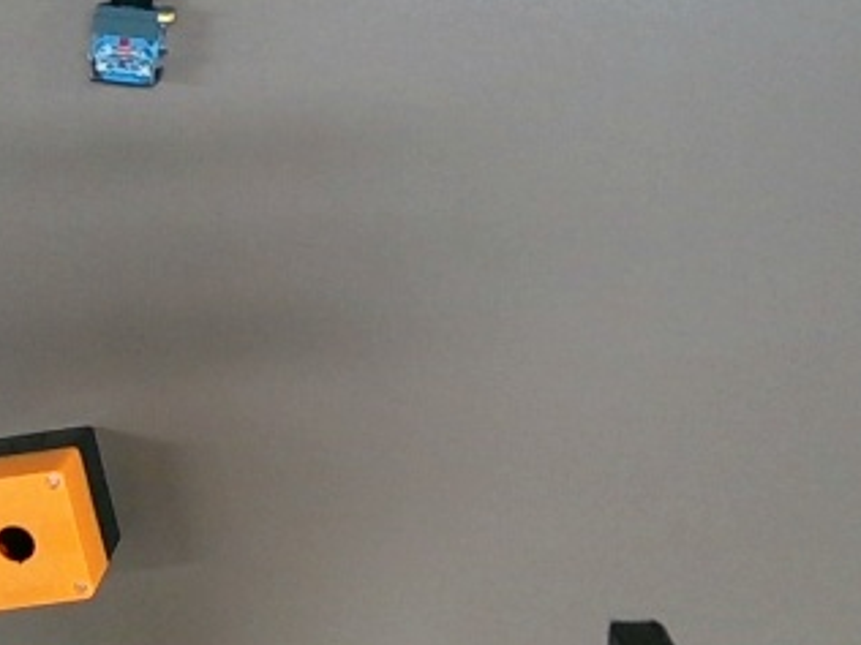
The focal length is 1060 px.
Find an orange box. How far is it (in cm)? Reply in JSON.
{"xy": [25, 507], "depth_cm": 56.9}
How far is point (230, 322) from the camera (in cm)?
60.7
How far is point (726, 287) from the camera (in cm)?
59.6
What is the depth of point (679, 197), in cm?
58.4
